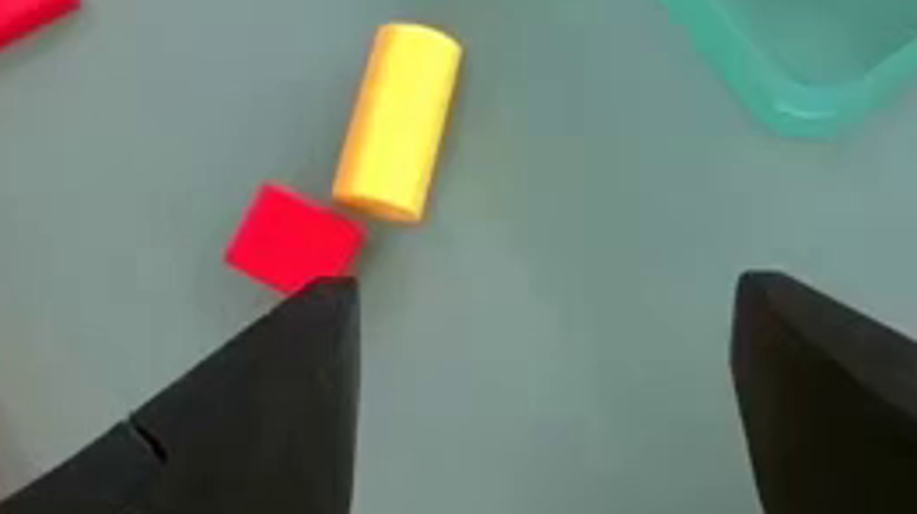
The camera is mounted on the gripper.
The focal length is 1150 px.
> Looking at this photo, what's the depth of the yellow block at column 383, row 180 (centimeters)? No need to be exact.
36 centimeters
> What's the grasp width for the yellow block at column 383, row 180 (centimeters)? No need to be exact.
3 centimeters
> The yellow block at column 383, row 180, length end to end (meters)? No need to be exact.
0.06 meters
